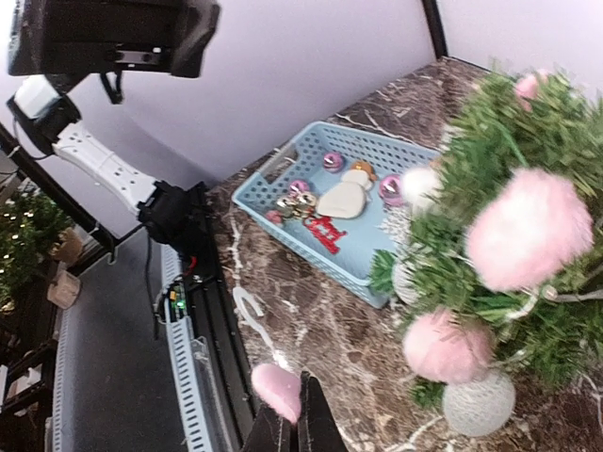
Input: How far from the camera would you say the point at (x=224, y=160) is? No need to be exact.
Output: Roughly 0.73 metres.
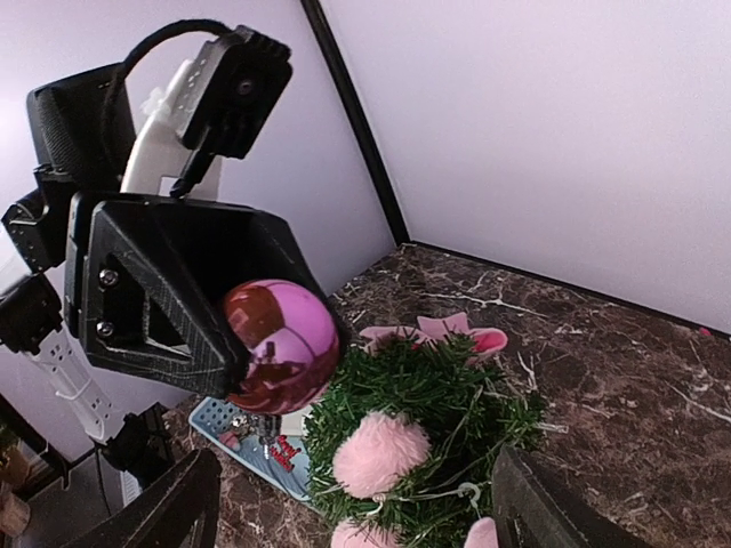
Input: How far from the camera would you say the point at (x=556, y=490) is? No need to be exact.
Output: Roughly 0.07 metres.
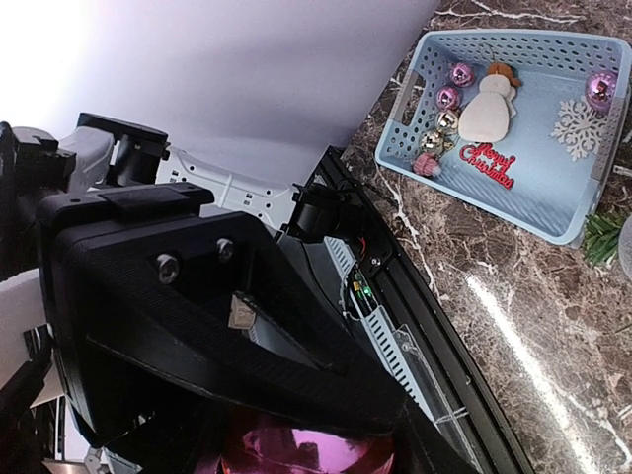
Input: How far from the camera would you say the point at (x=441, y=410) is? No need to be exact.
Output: Roughly 0.37 metres.
